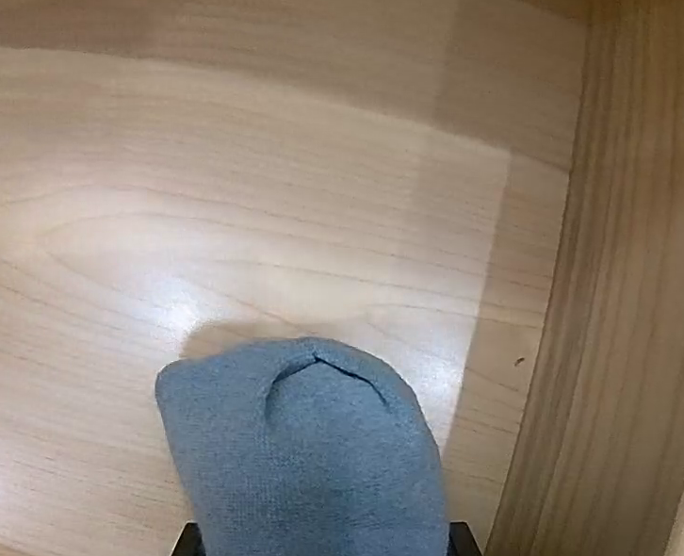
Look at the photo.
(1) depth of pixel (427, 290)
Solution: 133 millimeters.
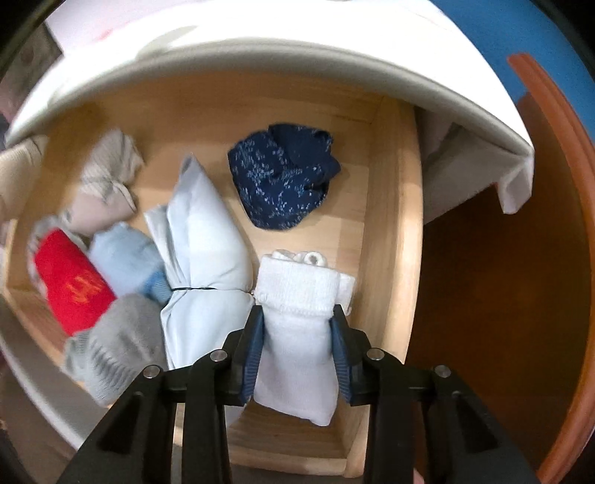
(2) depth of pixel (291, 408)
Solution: 102 millimeters.
